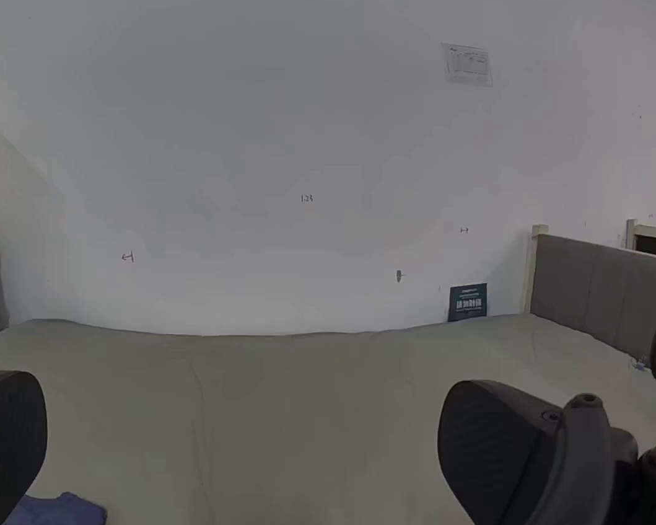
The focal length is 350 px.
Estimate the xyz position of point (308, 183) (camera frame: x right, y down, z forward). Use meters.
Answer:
(-0.061, -0.265, 1.169)

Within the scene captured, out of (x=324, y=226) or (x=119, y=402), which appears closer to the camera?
(x=119, y=402)

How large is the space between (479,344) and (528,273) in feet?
1.62

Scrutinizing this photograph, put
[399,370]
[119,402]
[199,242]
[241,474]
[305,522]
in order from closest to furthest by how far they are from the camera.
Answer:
[305,522] → [241,474] → [119,402] → [399,370] → [199,242]

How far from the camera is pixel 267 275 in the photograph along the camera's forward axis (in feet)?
3.94

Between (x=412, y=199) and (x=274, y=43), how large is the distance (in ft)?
2.42

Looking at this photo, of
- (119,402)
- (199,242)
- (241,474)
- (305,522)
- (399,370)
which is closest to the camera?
(305,522)

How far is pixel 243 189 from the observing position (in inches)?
44.49

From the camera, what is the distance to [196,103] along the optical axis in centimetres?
104.0

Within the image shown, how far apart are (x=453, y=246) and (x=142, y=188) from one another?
45.49 inches

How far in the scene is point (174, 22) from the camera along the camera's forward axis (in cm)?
95.6

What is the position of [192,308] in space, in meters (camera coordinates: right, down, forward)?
(-0.468, 0.171, 1.173)

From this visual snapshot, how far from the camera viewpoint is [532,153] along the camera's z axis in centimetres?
131.6

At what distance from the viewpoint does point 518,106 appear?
4.166 ft

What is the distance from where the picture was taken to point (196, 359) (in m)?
0.95

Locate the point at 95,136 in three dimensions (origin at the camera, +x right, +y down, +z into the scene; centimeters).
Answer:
(-80.9, -43.9, 99.1)

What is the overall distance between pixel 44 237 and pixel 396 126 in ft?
4.56

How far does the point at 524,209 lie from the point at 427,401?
3.171 ft

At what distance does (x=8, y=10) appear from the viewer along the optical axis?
30.12 inches

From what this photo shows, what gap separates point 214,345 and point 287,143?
2.320 feet

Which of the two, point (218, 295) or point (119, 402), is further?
point (218, 295)

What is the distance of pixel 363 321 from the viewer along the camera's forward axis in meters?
1.30

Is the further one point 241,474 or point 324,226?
point 324,226
